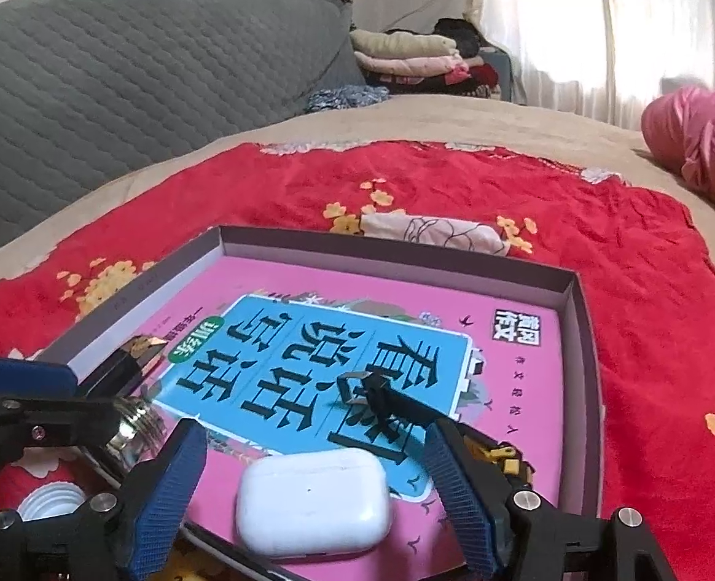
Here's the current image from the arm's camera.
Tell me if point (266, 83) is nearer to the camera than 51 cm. No.
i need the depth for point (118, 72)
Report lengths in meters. I'd estimate 0.659 m.
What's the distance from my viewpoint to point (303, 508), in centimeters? Roughly 11.7 cm.
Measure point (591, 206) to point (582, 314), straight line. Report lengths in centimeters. The distance is about 29.0 cm.
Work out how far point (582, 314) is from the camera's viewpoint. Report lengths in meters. Estimated at 0.196 m.
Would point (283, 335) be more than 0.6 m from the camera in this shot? No.
